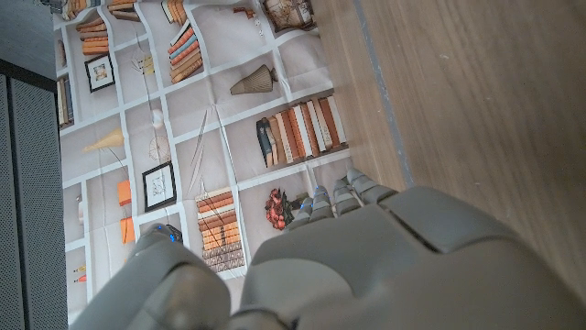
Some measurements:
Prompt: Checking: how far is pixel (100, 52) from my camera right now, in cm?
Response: 66.1 centimeters

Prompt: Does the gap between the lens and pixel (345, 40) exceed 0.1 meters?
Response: yes

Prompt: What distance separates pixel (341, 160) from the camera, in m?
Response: 0.499 meters

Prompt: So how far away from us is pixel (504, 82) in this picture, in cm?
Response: 10.7 centimeters

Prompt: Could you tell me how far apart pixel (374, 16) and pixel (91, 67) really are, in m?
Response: 0.867 meters

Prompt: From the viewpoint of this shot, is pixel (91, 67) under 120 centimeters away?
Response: yes

